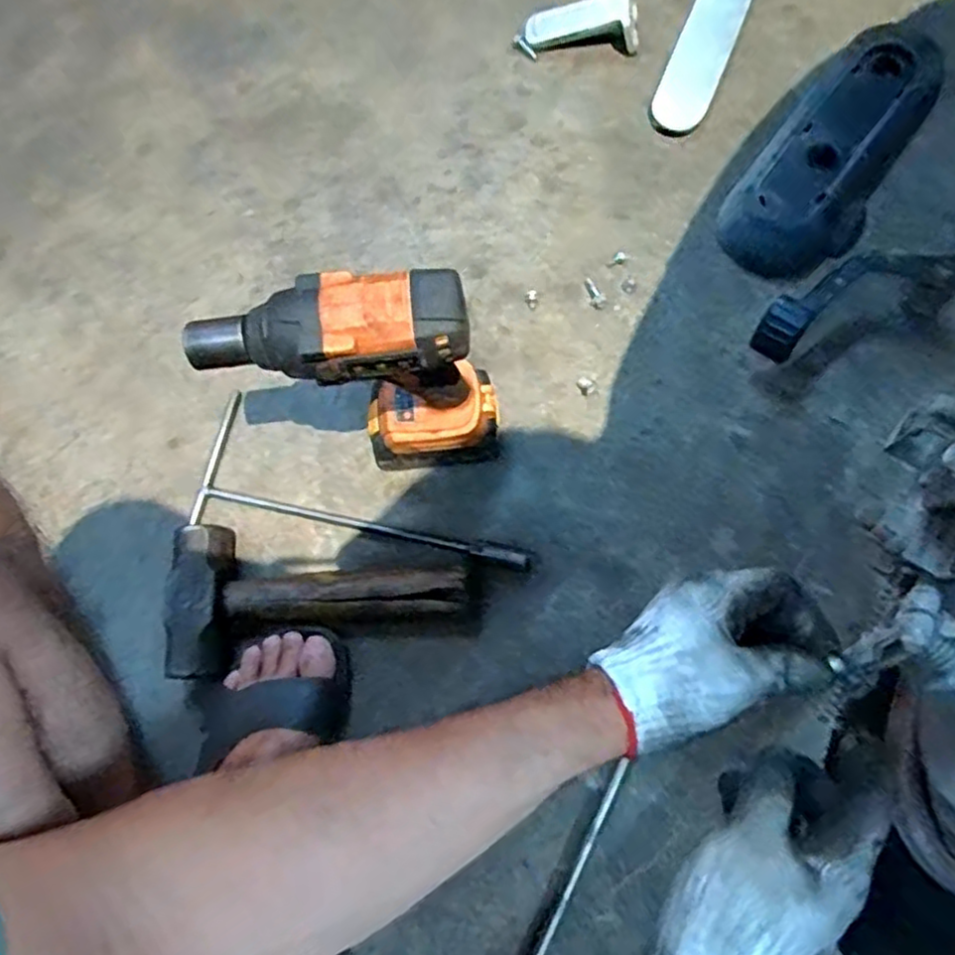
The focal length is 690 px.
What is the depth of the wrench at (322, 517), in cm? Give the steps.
Edge pixels: (189, 514), (532, 561)
Actual span parallel to the image plane ≈ 30.6 cm
Span in the image = sqrt((532 - 189)^2 + (561 - 514)^2) = 346 px
Depth = focal length * actual span / span in the image = 690 * 30.6 / 346 = 61.0 cm
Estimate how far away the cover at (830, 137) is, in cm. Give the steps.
Edge pixels: (929, 38), (750, 273)
Actual span parallel to the image plane ≈ 28.0 cm
Span in the image = sqrt((929 - 750)^2 + (273 - 38)^2) = 295 px
Depth = focal length * actual span / span in the image = 690 * 28.0 / 295 = 65.5 cm
